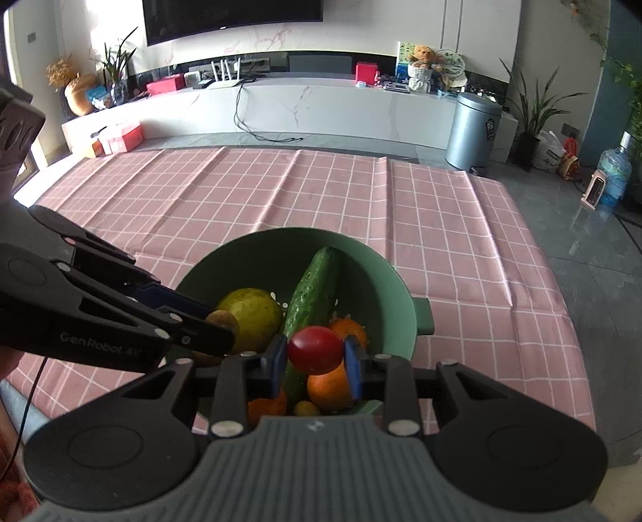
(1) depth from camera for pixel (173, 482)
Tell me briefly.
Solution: Somewhere near 0.038 m.
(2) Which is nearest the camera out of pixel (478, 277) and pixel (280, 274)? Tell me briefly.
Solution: Pixel (280, 274), I think.
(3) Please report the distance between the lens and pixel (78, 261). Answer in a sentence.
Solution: It's roughly 0.127 m from the lens.
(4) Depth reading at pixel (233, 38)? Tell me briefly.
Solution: About 1.441 m.
